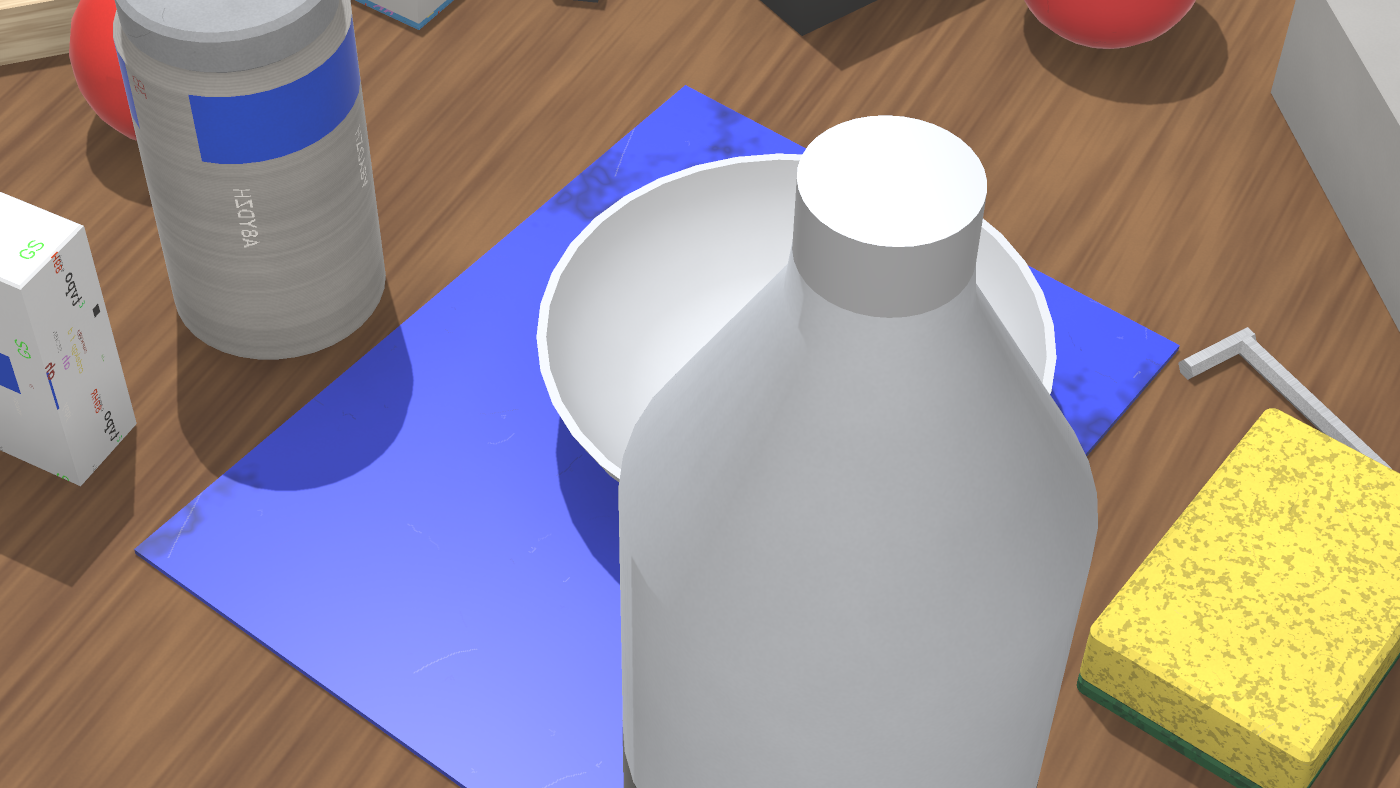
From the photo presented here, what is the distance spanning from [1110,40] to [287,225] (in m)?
0.319

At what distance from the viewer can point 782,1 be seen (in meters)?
0.857

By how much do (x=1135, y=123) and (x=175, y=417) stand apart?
14.17 inches

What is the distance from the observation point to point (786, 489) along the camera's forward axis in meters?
0.376

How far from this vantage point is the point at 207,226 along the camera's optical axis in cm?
69.4

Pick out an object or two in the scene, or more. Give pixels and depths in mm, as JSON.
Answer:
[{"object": "bottle", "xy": [854, 507], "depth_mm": 374}]

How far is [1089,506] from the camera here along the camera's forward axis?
1.338ft

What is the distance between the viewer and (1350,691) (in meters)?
0.629

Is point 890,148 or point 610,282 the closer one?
point 890,148

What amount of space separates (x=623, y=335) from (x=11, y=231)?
0.636 feet

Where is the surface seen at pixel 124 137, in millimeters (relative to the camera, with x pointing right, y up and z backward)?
(-208, 93, -815)

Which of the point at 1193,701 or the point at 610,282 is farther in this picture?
the point at 610,282

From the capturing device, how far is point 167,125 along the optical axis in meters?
0.666

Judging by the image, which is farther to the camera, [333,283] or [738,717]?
[333,283]

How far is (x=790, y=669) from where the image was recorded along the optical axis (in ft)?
1.267

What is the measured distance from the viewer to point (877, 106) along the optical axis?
0.832m

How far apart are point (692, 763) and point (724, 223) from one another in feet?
1.166

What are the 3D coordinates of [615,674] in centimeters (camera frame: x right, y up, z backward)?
(-2.5, -8.2, -66.3)
